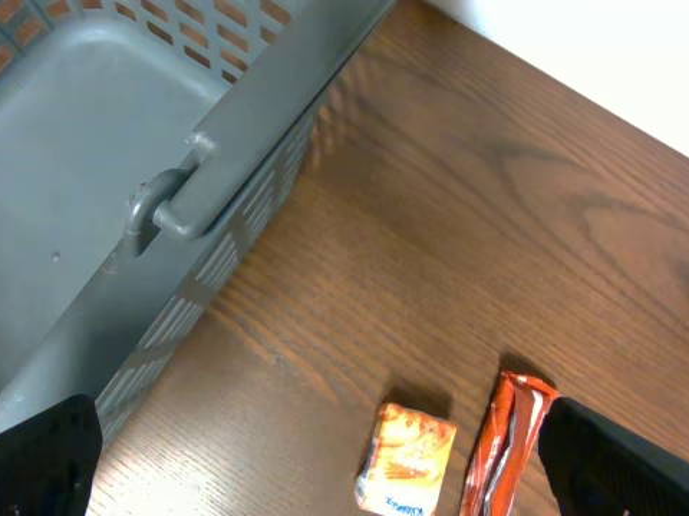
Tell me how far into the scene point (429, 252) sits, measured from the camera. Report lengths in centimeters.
Depth: 39.3 centimeters.
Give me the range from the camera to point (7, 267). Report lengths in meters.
Close to 0.343 meters.
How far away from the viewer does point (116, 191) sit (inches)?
That's 14.4 inches.
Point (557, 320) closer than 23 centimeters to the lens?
Nope.
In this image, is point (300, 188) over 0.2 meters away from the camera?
Yep.
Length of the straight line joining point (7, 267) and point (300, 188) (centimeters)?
roughly 23.7 centimeters
